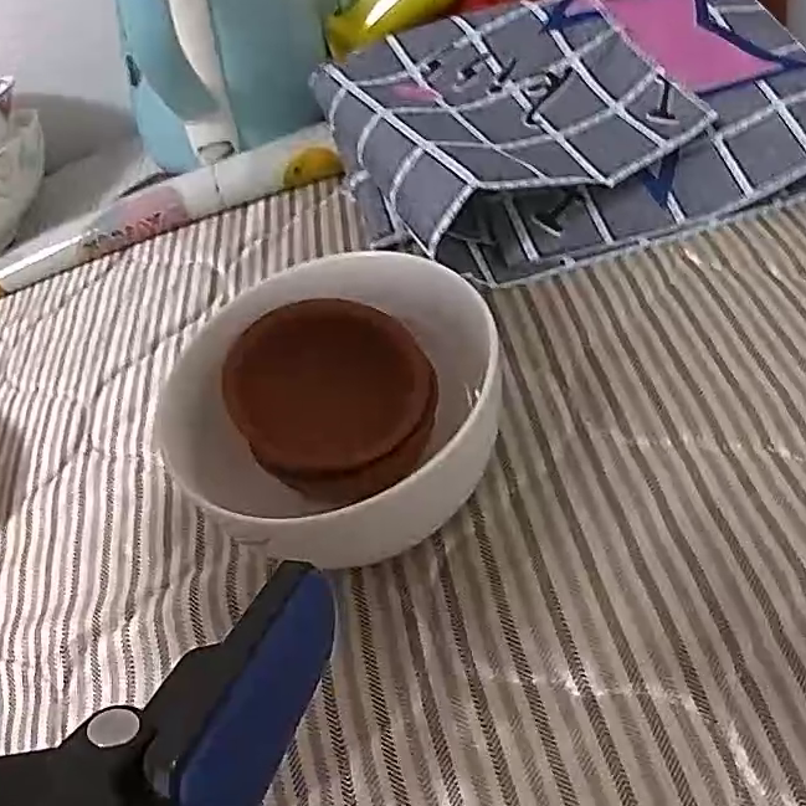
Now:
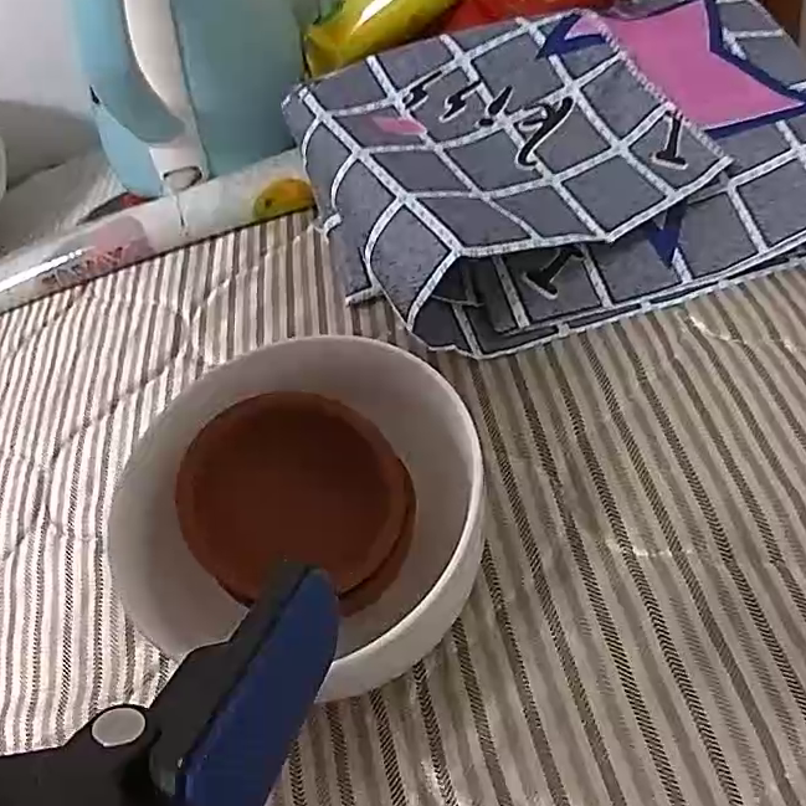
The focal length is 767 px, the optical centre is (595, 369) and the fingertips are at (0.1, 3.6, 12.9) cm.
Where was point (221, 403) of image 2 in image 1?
[260, 314]
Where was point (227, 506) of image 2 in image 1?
[266, 395]
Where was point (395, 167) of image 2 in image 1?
[415, 122]
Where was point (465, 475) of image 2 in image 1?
[482, 368]
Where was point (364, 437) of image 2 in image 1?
[390, 335]
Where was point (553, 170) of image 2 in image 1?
[556, 128]
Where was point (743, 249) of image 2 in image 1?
[730, 192]
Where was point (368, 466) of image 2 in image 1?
[393, 360]
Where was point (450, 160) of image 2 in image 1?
[463, 120]
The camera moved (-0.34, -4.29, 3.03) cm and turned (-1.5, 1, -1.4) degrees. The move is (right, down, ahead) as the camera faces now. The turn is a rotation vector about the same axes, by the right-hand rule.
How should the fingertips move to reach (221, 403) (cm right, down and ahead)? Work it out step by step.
Match in image 1: (260, 314)
Lens distortion: too large to triangulate
Depth by eye ≈ 23.8 cm
Right of the camera ≈ -12.7 cm
Down from the camera ≈ 1.1 cm
Offset = (right, down, depth) − fingertips = (-12.7, 1.1, 23.8) − (0.1, 3.6, 12.9) = (-12.8, -2.5, 10.9) cm
Is that point where the fingertips would close? no
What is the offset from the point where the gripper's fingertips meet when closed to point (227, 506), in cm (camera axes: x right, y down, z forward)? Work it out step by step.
Match in image 1: (266, 395)
Lens distortion: too large to triangulate
Depth by eye ≈ 21.4 cm
Right of the camera ≈ -11.3 cm
Down from the camera ≈ 4.2 cm
Offset = (right, down, depth) − fingertips = (-11.3, 4.2, 21.4) − (0.1, 3.6, 12.9) = (-11.4, 0.6, 8.5) cm
Is that point where the fingertips would close? no
